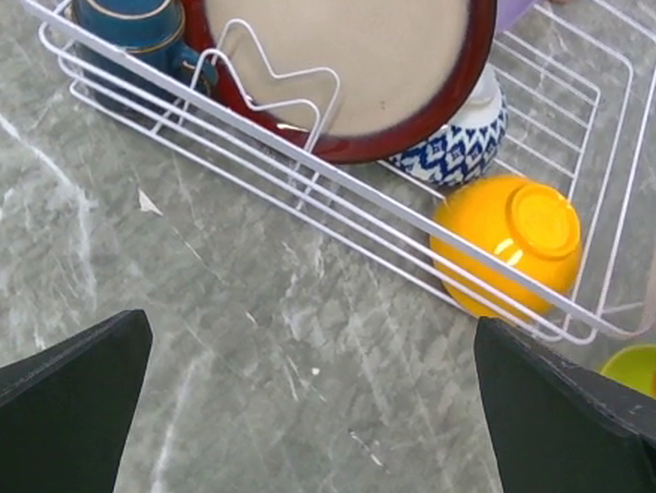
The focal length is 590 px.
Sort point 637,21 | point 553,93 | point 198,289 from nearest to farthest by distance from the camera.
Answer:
point 198,289 → point 553,93 → point 637,21

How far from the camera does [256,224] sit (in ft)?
1.370

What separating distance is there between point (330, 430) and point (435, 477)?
0.254 feet

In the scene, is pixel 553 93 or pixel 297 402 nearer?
pixel 297 402

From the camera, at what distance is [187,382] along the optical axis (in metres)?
0.365

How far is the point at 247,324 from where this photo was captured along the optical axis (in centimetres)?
38.9

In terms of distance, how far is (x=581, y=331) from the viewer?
456 millimetres

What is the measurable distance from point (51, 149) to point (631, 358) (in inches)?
16.36

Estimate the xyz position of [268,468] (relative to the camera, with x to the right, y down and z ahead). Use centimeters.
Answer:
(-3.6, 13.7, 35.8)

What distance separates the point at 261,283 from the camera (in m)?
0.402

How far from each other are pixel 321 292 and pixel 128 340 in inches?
11.00

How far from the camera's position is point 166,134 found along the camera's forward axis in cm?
42.5

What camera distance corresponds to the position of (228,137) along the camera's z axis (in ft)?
1.135

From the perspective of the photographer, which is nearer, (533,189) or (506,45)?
(533,189)

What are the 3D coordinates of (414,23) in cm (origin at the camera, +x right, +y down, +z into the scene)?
(5.3, -13.7, 36.2)

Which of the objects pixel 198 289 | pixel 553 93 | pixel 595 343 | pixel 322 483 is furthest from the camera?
pixel 553 93

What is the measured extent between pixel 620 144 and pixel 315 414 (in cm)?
38.7

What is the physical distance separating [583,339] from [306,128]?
268 millimetres

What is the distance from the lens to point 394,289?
1.400 feet

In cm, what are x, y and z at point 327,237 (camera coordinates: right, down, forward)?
(0.0, -0.6, 42.8)

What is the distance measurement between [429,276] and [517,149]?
0.514 ft

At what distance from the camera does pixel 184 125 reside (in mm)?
432
